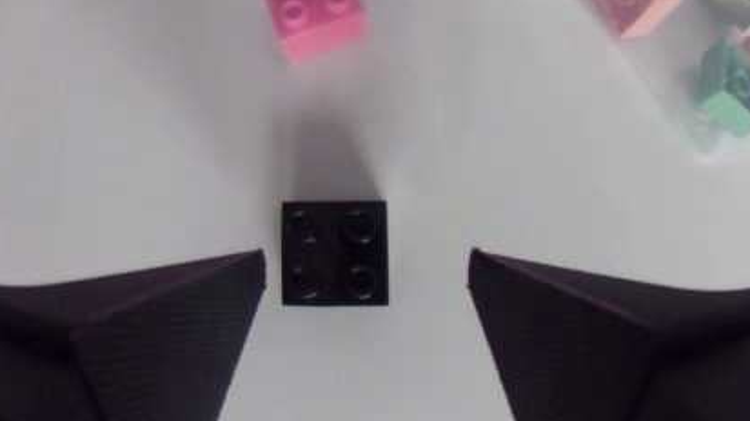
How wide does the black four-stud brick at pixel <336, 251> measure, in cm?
Approximately 3.0 cm.

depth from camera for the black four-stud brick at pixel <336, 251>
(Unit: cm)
Approximately 11.6 cm.

